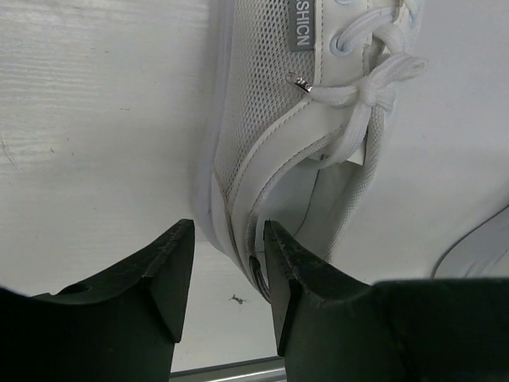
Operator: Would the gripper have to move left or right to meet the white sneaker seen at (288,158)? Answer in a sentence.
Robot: In this image, the white sneaker seen at (288,158) sits on the gripper's right.
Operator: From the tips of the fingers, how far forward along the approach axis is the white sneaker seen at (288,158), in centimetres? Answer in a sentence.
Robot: The forward distance from the fingertips along the gripper's pointing direction to the white sneaker seen at (288,158) is 1 centimetre.
